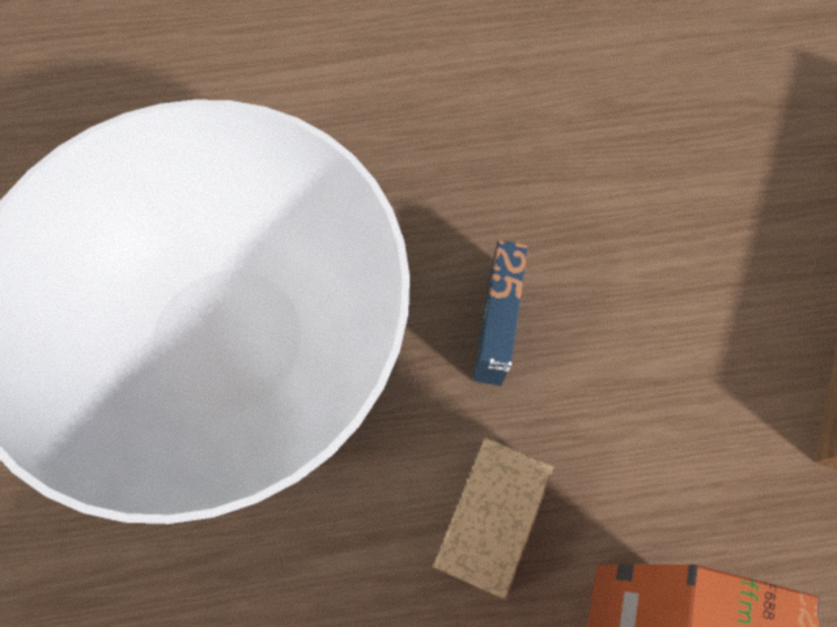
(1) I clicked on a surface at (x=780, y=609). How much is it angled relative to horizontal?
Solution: 0 degrees
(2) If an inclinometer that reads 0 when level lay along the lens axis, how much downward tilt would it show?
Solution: 70 degrees
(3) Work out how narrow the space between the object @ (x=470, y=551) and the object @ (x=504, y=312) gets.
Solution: 3.1 centimeters
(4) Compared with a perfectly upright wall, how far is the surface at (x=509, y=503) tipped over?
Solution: 90 degrees
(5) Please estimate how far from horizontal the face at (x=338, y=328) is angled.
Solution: 39 degrees
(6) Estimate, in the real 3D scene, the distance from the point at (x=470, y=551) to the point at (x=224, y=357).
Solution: 15.4 centimeters
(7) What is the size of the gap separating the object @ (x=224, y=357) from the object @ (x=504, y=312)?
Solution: 3.9 centimeters
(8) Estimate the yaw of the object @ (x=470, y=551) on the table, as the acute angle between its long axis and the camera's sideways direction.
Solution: 67 degrees
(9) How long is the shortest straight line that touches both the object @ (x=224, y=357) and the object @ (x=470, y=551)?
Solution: 5.6 centimeters
